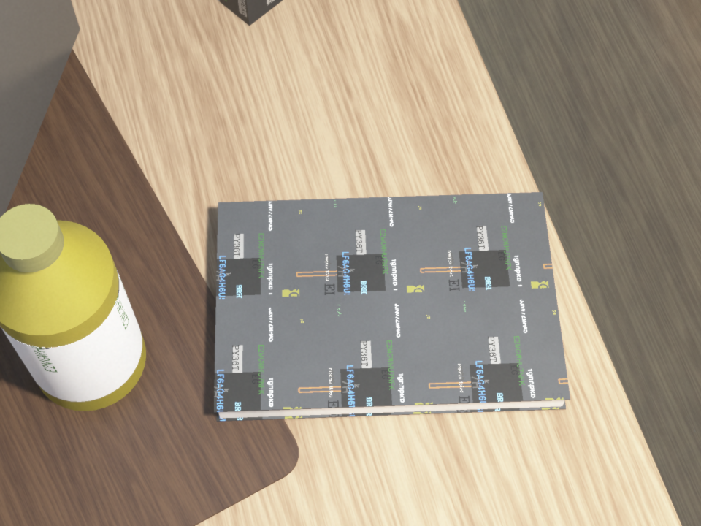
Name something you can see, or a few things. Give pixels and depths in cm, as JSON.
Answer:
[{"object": "book", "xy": [386, 307], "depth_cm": 66.8}]

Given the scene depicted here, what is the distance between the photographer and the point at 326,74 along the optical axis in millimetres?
770

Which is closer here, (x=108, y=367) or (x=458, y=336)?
(x=108, y=367)

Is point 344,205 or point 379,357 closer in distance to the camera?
point 379,357

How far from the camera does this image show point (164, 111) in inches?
29.73

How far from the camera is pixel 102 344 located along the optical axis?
1.956ft

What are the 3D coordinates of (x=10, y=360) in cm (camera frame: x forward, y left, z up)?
(66.9, 19.9, -5.7)

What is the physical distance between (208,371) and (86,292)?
123mm

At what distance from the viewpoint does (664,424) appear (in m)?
0.938

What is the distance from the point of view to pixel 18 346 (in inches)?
23.13

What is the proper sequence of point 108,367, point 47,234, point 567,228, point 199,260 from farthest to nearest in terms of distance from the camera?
point 567,228 → point 199,260 → point 108,367 → point 47,234

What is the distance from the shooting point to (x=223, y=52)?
30.63 inches

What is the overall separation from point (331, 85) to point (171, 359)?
22.0cm

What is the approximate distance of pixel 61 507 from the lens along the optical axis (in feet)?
2.062

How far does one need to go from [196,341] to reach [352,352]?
0.094 metres

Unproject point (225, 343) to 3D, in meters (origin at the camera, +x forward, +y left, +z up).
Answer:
(0.657, 0.071, -0.046)

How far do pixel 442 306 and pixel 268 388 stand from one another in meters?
0.112

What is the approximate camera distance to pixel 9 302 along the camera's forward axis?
558 mm
